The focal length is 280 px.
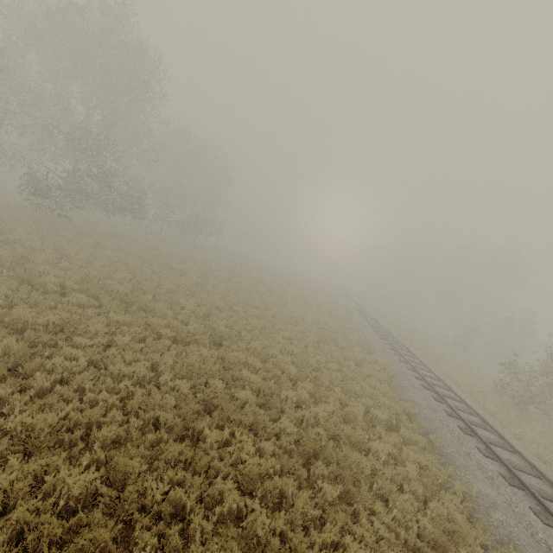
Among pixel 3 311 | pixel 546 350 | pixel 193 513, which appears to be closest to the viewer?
pixel 193 513

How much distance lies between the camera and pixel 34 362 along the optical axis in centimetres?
650

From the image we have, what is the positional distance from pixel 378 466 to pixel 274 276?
33.4 m

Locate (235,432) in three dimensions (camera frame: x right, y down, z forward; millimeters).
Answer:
(-1037, 3940, 6984)

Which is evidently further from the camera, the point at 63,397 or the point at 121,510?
the point at 63,397

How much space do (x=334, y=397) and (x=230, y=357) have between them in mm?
4032

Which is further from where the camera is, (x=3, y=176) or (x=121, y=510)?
(x=3, y=176)

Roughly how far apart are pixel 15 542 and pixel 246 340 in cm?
979

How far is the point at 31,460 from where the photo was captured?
4.73 metres

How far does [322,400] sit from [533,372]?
17339 millimetres

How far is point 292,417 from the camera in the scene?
26.9 feet

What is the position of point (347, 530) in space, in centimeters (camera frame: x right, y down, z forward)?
(148, 527, 573)

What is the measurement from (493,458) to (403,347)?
532 inches

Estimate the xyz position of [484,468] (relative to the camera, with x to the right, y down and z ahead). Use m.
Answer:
(6.71, 6.21, 8.93)

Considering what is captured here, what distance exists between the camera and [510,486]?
27.3 feet

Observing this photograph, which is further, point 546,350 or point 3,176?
point 3,176

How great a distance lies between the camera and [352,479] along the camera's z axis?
664cm

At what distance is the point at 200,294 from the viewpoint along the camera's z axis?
17.0m

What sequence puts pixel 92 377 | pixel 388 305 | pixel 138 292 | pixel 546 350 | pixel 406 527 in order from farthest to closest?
pixel 388 305, pixel 546 350, pixel 138 292, pixel 92 377, pixel 406 527

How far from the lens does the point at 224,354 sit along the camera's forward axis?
10.2m

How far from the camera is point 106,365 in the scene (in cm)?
784

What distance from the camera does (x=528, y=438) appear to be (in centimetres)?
1384
